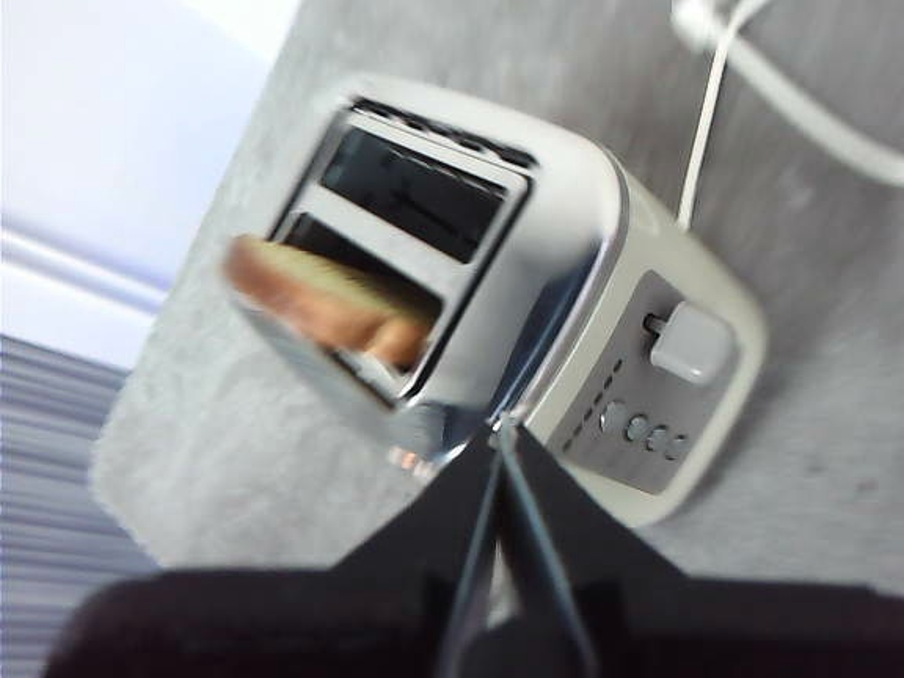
[request] what's the forward distance to the button at column 692, row 349 from the fingertips along the gripper's axis
Measure in cm.
[reply] 12.2
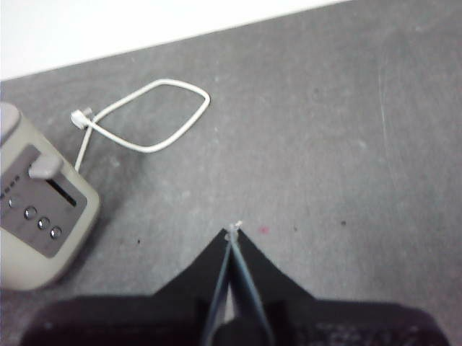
[request] what's the forward distance to the button at column 31, row 212 from the fingertips along the gripper's axis
Measure in cm.
[reply] 18.4
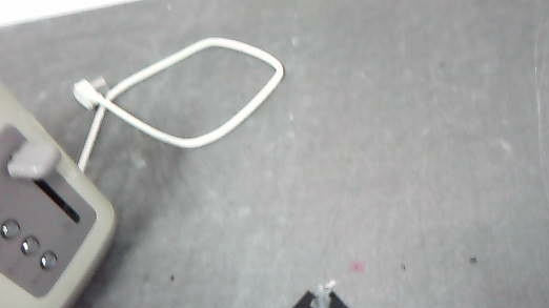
[request] what's the forward distance to the button at column 31, row 244 from the fingertips along the gripper's axis
Measure in cm.
[reply] 19.5
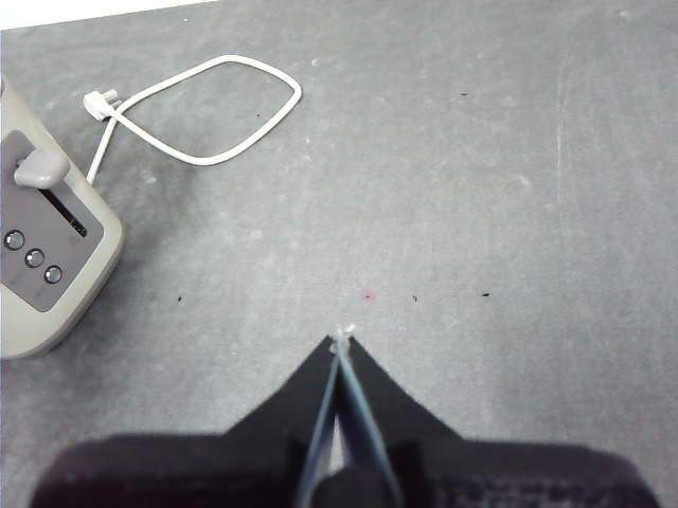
[request] what's the forward distance to the button at column 15, row 237 from the fingertips along the gripper's axis
Measure in cm.
[reply] 18.6
